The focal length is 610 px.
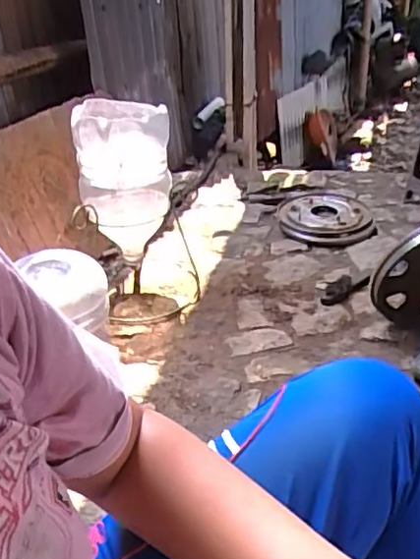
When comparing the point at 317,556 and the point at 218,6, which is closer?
the point at 317,556

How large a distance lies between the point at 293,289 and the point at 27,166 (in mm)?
850

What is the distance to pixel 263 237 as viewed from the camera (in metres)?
2.07

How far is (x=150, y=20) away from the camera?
2.26 meters

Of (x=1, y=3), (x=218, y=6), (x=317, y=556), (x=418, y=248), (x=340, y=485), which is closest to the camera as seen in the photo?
(x=317, y=556)

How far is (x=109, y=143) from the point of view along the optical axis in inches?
59.42

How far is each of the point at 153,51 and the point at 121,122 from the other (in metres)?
0.91

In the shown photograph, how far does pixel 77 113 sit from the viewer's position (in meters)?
1.43

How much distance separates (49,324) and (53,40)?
187.3cm

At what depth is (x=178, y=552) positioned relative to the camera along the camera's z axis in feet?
1.45

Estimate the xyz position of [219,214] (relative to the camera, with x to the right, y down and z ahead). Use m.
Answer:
(0.033, -0.233, 2.245)

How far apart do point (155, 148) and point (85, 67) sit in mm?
698

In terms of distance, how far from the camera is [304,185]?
2.52 meters

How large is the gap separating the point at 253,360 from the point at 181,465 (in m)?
1.07

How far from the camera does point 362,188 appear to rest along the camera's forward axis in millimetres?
2466

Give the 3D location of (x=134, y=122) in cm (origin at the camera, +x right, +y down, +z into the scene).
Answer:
(-18.9, -38.6, 153.1)

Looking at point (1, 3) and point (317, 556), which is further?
point (1, 3)

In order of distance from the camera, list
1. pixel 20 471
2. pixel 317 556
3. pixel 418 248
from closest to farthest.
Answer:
pixel 20 471, pixel 317 556, pixel 418 248

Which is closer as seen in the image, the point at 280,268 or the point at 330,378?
the point at 330,378

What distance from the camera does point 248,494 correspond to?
1.438 ft

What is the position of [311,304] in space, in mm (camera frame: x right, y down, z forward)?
(285, 72, 1745)

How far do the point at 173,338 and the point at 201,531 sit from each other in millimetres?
1174

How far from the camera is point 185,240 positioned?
6.676 ft
